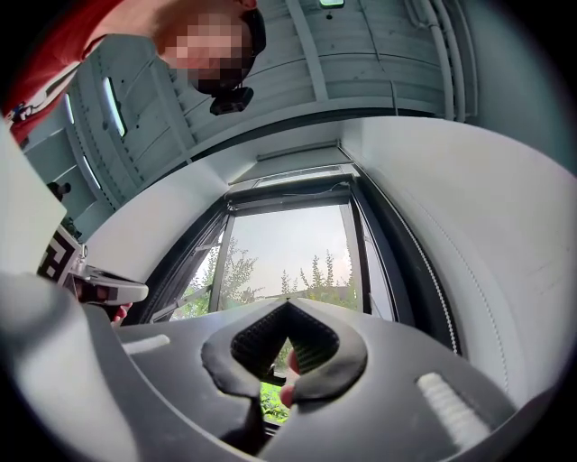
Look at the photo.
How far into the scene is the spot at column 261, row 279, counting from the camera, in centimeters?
Depth: 55.8 cm.

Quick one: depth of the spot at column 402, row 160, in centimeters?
Its depth is about 23.5 cm.

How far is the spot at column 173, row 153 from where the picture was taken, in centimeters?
Approximately 159.1 cm.

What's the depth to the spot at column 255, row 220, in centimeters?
Around 73.7 cm.

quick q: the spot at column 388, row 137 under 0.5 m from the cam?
yes

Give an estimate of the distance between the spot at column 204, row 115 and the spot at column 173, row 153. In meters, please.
Around 0.857 m, point to point.

